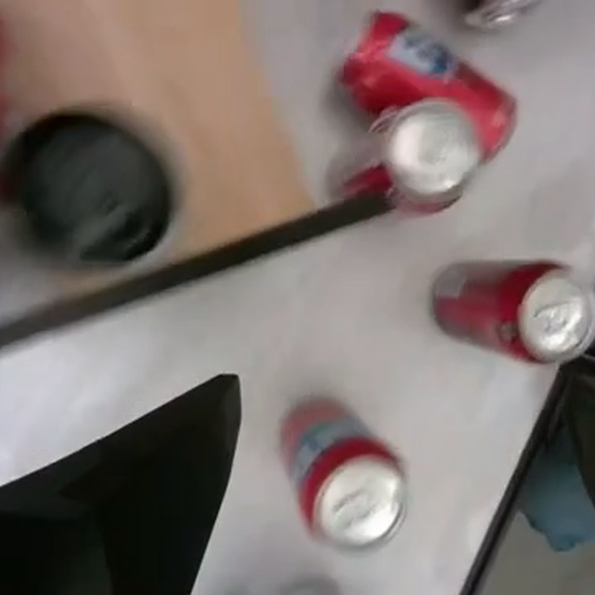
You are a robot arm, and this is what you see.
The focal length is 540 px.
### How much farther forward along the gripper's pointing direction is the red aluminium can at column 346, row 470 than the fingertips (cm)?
13.8

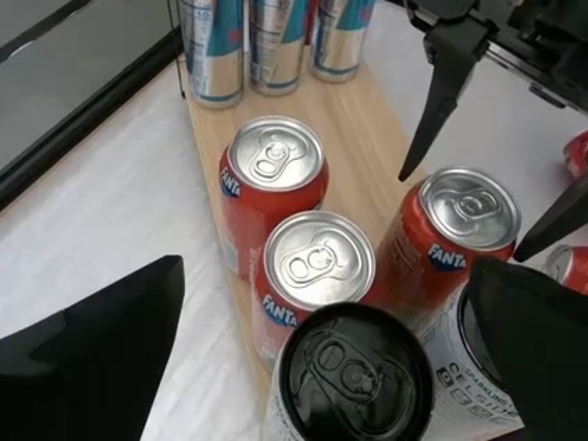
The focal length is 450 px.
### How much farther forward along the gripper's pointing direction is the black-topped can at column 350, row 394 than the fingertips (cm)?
2.3

